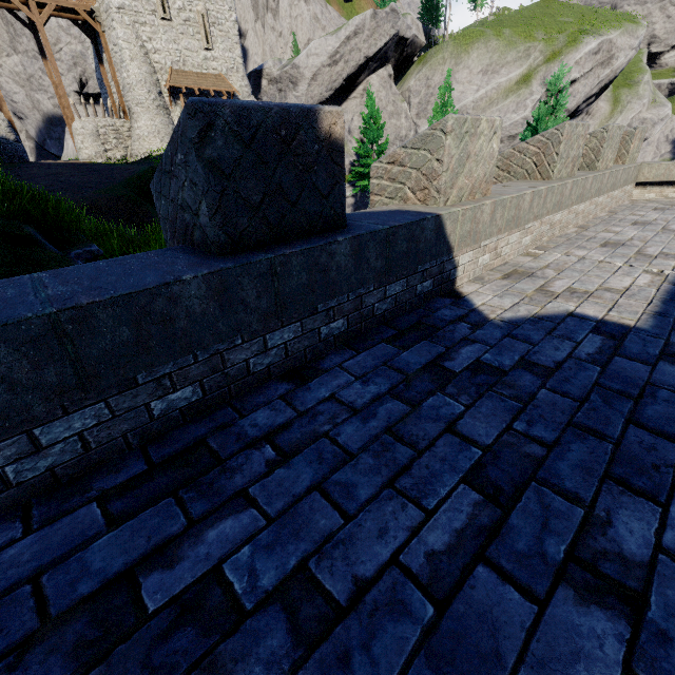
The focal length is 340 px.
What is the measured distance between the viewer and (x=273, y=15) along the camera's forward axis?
4891 centimetres

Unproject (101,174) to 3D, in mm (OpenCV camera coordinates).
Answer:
(-14231, -9837, 20375)

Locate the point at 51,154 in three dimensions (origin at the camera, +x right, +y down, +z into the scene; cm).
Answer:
(-4881, -3119, 5753)

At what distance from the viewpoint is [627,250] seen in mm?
5898

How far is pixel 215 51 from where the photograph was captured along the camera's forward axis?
2844 cm

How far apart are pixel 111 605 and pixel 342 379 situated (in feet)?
6.30

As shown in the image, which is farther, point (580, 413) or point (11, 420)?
point (580, 413)

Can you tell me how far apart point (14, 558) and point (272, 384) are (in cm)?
174

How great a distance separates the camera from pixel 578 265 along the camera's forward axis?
5.31 metres

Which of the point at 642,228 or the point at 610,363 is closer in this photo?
the point at 610,363

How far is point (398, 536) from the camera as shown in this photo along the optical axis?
1716 millimetres

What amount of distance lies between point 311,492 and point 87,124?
35.9 meters

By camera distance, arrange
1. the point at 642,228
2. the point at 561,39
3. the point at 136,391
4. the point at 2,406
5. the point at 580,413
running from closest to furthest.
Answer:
the point at 2,406, the point at 136,391, the point at 580,413, the point at 642,228, the point at 561,39

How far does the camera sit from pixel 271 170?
2.58m

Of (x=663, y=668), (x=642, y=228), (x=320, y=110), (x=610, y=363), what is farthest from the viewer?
(x=642, y=228)

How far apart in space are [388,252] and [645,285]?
3739 millimetres

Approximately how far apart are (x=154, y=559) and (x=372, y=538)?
108 centimetres

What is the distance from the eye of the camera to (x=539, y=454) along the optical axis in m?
2.14

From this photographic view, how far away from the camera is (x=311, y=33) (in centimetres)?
4934

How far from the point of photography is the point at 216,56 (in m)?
28.6

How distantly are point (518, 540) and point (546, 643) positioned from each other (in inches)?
15.8

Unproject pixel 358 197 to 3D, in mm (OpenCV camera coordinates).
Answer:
(2439, -16575, 40031)

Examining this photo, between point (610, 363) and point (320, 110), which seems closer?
point (320, 110)
